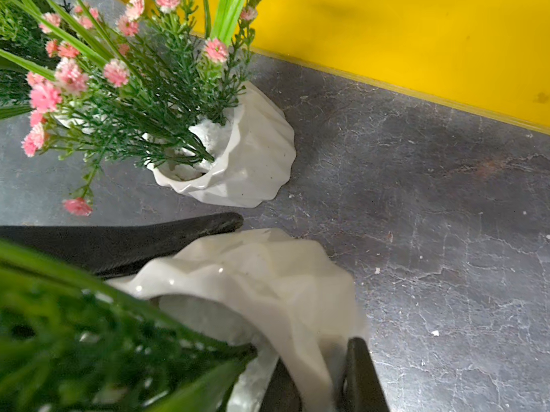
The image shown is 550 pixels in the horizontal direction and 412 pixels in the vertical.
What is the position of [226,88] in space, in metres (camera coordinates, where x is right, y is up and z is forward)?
(-0.028, 0.065, 0.201)

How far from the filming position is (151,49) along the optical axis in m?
0.169

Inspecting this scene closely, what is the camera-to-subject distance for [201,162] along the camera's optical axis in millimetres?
233

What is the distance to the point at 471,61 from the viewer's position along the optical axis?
21.8cm

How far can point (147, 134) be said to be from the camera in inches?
8.14

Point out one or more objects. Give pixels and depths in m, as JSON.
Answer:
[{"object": "floor", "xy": [519, 257], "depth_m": 0.205}]

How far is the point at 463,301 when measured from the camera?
0.713 feet

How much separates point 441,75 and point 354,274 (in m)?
0.150

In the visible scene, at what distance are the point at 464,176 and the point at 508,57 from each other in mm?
80

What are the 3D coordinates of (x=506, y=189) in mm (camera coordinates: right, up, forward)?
(156, 10, 210)

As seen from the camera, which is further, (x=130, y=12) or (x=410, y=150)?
(x=410, y=150)

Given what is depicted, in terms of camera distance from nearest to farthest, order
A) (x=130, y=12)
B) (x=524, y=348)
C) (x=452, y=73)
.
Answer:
(x=130, y=12)
(x=524, y=348)
(x=452, y=73)

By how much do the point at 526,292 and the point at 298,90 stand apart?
21.8cm

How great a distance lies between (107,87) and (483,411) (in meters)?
0.273

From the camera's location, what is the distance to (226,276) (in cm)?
9.0

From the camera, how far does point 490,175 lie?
215 mm

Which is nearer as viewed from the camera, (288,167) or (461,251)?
(461,251)

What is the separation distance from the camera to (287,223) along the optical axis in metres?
0.280
